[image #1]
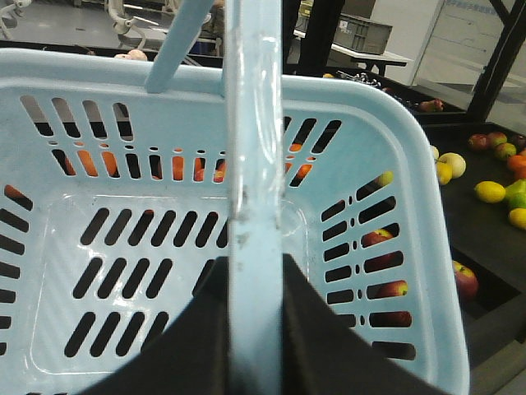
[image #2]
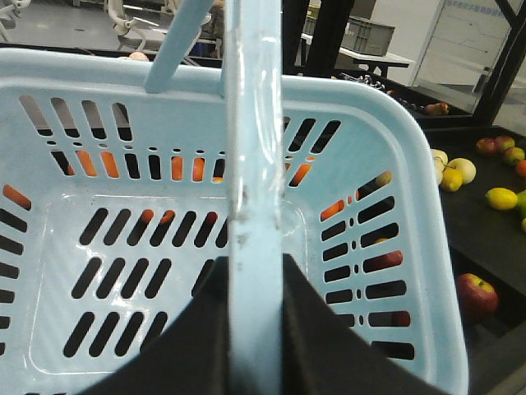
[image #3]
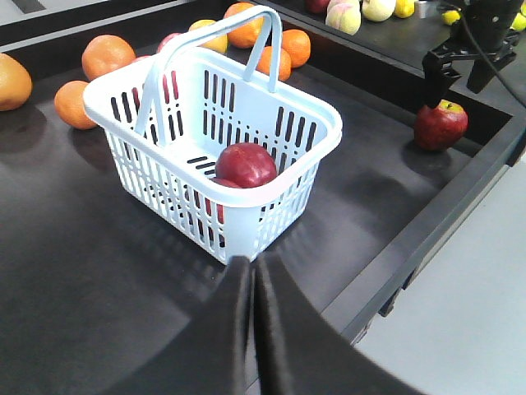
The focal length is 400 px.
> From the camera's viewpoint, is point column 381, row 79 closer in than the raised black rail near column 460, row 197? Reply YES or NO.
NO
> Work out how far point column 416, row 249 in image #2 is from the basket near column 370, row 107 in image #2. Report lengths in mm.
86
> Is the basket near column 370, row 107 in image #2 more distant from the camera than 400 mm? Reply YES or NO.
NO
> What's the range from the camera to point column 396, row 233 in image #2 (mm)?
252
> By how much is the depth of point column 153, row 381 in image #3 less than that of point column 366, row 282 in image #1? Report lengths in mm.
200
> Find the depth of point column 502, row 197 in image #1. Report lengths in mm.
1186
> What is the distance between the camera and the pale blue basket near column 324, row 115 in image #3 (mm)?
469
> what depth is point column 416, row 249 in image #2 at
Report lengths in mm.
226
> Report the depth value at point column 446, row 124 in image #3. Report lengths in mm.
610
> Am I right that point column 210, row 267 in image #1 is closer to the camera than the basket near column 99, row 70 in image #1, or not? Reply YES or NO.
NO
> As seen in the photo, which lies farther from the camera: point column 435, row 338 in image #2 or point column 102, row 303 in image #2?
point column 102, row 303 in image #2
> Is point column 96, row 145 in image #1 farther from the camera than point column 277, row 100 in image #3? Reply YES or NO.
NO
